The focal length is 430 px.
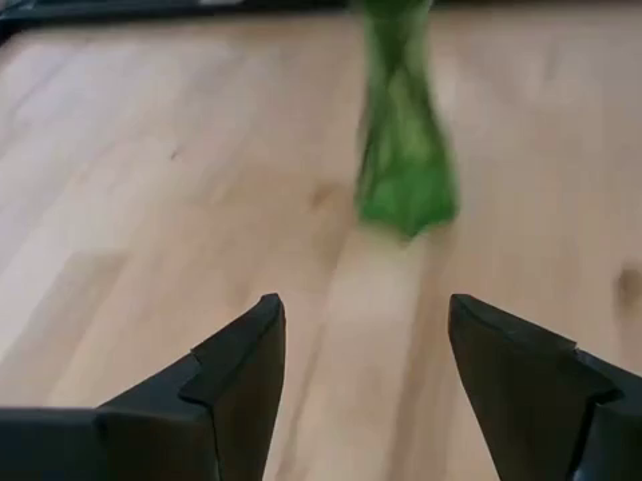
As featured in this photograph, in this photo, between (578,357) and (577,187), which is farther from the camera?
(577,187)

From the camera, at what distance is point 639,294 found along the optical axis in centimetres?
20.6

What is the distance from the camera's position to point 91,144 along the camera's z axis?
36.9 centimetres

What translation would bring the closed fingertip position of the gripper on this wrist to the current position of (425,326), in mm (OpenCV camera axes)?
(42, 24, 109)

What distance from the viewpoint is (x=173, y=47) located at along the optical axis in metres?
0.44

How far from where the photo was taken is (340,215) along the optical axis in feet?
0.89

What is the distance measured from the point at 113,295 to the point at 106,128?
17.9 cm

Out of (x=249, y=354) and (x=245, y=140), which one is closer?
(x=249, y=354)

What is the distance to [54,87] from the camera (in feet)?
1.45

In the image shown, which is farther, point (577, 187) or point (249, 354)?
point (577, 187)

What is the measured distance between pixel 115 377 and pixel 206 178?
147 millimetres

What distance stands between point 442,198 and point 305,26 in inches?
10.49

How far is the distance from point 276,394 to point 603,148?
25.9 centimetres

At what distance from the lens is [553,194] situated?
0.25m

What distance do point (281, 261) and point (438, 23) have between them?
0.26m

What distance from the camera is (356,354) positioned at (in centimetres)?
21.8

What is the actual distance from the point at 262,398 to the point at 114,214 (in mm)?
272

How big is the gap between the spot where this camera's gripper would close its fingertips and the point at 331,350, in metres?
0.12

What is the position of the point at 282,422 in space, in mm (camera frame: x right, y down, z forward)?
(-18, 87, 206)

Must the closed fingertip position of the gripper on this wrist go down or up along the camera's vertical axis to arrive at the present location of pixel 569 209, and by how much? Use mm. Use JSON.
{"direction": "up", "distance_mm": 38}

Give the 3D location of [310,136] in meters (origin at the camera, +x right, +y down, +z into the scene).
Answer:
(-0.007, -0.076, 0.318)

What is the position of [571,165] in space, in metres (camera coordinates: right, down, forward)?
(0.150, -0.045, 0.257)

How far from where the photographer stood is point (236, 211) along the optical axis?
29.0 cm

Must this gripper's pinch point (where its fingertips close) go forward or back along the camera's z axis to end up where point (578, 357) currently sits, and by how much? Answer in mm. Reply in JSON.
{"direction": "back", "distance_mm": 39}

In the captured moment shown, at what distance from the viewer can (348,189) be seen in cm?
28.1

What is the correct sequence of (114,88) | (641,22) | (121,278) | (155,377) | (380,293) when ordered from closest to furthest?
(155,377) → (380,293) → (121,278) → (641,22) → (114,88)

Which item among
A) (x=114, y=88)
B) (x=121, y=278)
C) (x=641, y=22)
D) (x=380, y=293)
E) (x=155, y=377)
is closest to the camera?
(x=155, y=377)
